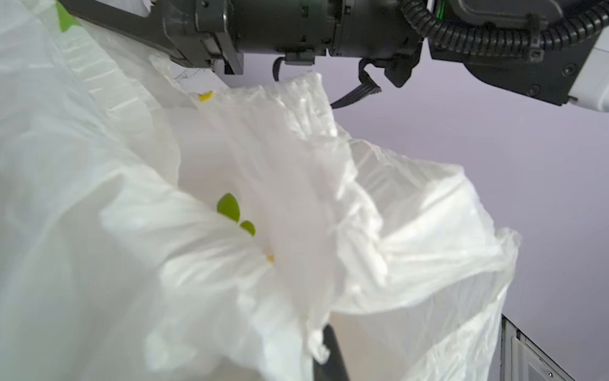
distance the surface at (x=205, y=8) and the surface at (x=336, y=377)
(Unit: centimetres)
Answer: Roughly 14.0 centimetres
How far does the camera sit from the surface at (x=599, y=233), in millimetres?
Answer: Roughly 543 millimetres
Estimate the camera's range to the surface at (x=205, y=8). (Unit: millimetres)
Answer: Roughly 149 millimetres
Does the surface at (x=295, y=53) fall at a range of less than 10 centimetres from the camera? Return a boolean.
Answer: False
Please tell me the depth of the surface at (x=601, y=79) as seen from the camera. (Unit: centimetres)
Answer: Roughly 16.1 centimetres
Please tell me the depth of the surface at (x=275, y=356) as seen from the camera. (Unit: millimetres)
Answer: Roughly 79 millimetres
